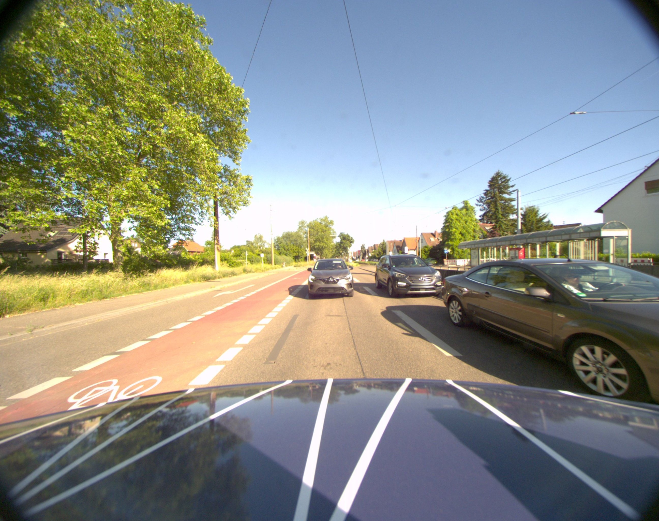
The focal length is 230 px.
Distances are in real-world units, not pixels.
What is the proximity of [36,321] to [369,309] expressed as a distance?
9.75 m

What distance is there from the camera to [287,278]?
2089cm

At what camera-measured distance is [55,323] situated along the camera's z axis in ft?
21.2

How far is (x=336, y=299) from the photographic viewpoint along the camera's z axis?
940 centimetres

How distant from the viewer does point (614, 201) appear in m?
25.1

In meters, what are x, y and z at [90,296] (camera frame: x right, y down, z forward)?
(-9.30, 1.30, 8.97)

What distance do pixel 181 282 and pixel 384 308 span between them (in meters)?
13.2

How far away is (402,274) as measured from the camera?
8651 millimetres

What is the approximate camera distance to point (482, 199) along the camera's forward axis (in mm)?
76956

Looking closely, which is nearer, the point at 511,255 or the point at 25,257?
the point at 511,255

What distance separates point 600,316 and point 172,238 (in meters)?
22.0

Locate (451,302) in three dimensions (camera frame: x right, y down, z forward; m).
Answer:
(2.72, 0.90, 5.24)

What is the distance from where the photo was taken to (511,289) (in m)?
3.86

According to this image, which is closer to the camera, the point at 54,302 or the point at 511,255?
the point at 54,302

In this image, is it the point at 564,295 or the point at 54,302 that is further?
the point at 54,302

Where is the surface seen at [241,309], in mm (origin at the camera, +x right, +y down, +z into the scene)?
(-3139, 1626, 8150)

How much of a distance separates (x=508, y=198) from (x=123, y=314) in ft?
296

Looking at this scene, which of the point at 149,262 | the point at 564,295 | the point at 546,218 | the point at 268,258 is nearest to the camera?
the point at 564,295

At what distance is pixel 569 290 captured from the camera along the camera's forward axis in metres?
3.70

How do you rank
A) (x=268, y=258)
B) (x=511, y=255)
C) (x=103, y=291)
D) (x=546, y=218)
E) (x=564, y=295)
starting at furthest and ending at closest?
(x=546, y=218), (x=268, y=258), (x=511, y=255), (x=103, y=291), (x=564, y=295)

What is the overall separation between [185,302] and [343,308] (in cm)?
707

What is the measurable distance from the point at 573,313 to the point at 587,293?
1543 mm

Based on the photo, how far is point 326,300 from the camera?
9.37 m
